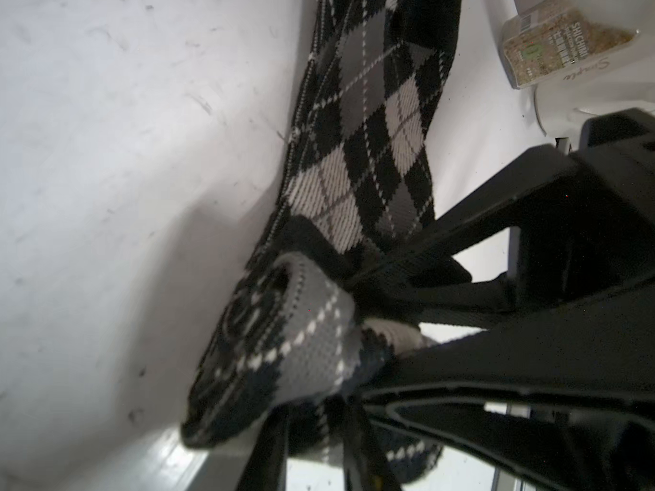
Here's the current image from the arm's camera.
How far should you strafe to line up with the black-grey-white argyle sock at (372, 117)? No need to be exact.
3 centimetres right, more or less.
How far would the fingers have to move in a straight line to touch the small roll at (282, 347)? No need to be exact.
Estimated at 4 centimetres.
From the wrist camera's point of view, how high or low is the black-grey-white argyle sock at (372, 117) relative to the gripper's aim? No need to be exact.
Should be 7 centimetres up.
